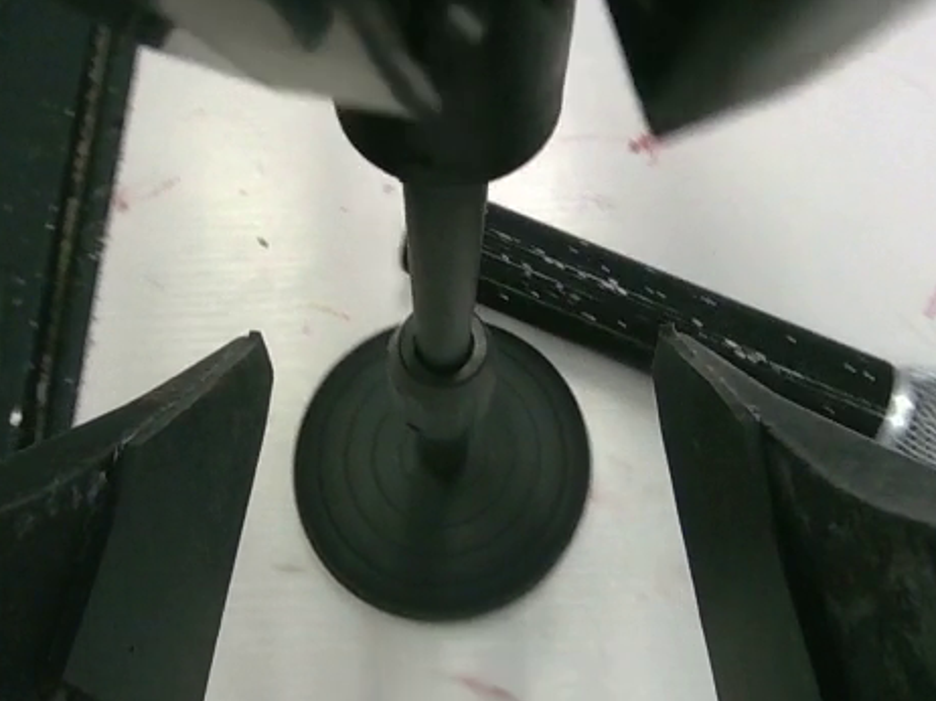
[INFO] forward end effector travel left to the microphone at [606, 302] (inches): 3.6
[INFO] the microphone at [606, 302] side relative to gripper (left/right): right
